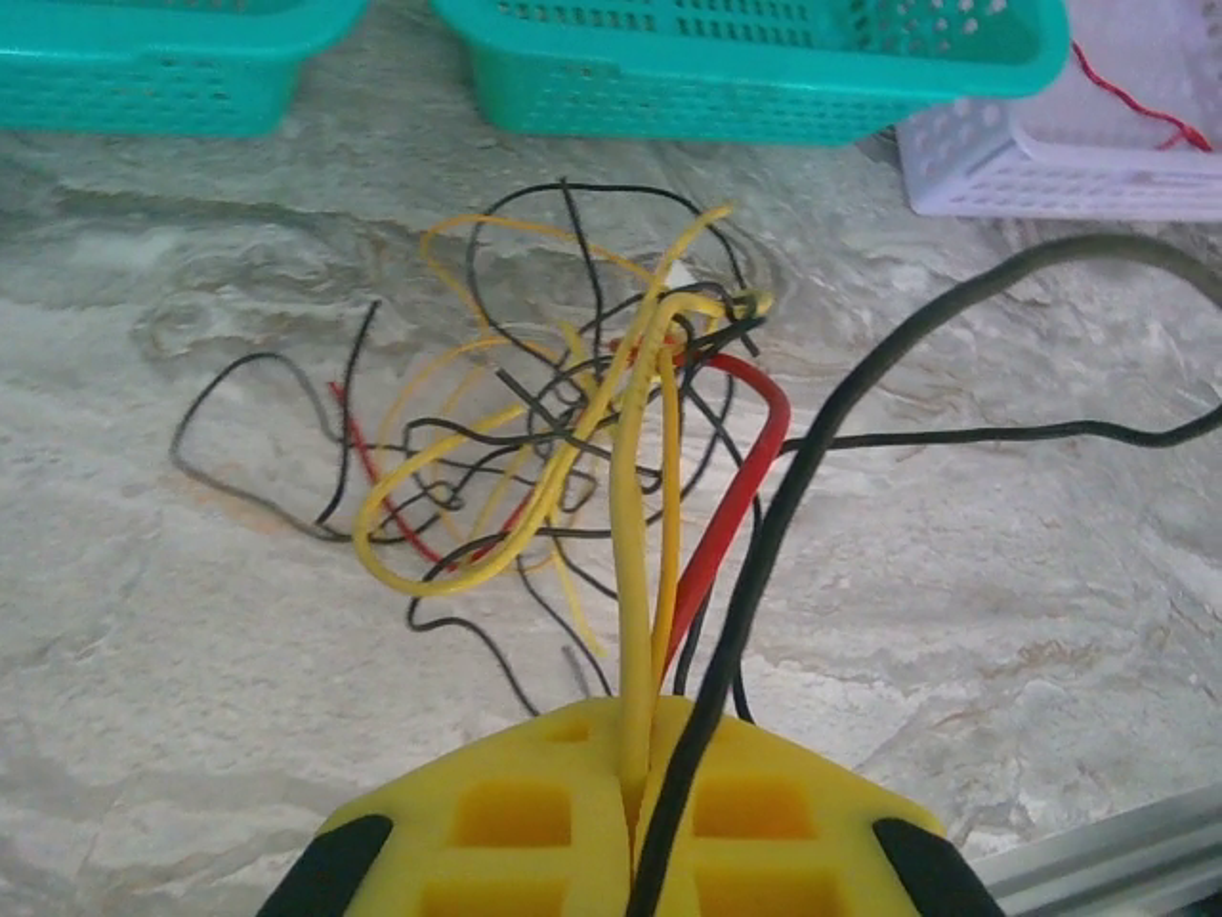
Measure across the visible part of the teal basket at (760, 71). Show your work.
Actual size ≈ 23.3 cm
Edge pixels: (474, 72), (1056, 72)
Size in pixels = 1056 − 474 = 582 px
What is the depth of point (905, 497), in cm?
36.9
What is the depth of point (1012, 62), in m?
0.310
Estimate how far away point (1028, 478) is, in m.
0.393
